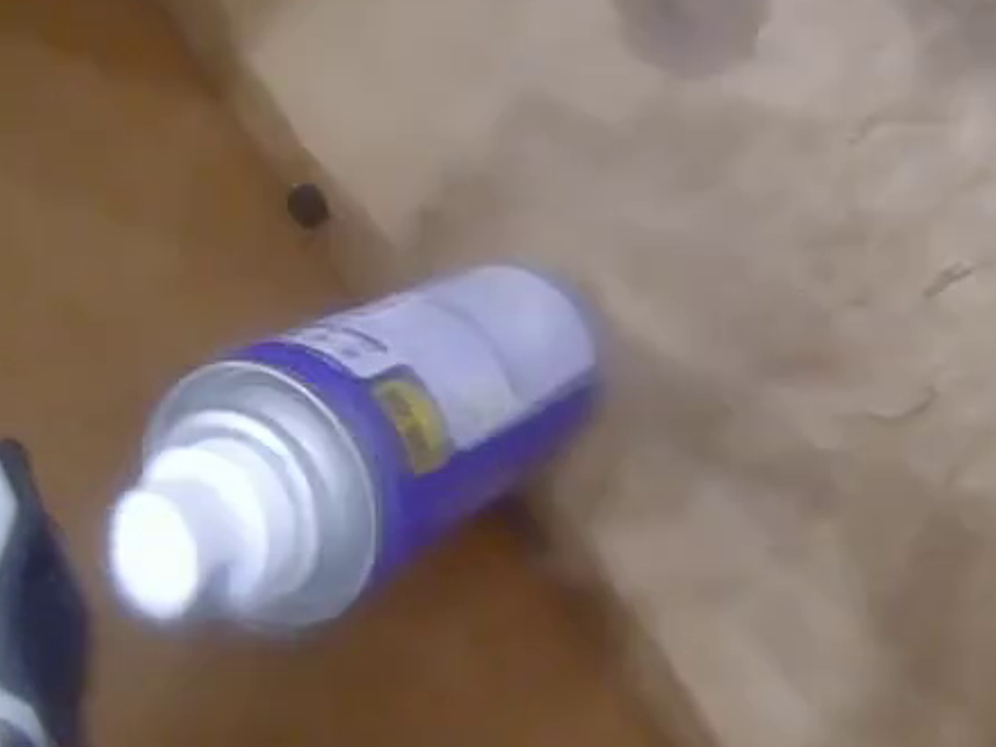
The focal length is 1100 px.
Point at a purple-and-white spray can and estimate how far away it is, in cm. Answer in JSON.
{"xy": [388, 453], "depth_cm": 16.8}
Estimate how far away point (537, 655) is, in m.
0.24
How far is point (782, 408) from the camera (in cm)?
22.7
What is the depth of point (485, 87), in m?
0.23
